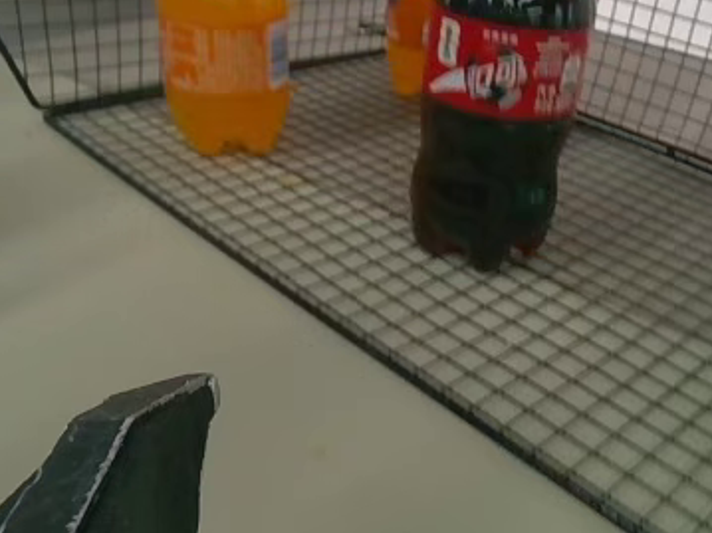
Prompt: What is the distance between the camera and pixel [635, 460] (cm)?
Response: Approximately 23.3 cm.

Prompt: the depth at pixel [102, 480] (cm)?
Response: It's about 6.9 cm away.

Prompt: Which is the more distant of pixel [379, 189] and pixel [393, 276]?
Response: Looks like pixel [379, 189].

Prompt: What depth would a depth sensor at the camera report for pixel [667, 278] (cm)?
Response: Roughly 33.1 cm.

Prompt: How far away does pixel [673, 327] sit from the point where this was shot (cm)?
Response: Roughly 29.9 cm.

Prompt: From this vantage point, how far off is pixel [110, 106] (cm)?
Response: Close to 44.6 cm.

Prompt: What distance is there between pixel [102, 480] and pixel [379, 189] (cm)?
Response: 32.2 cm

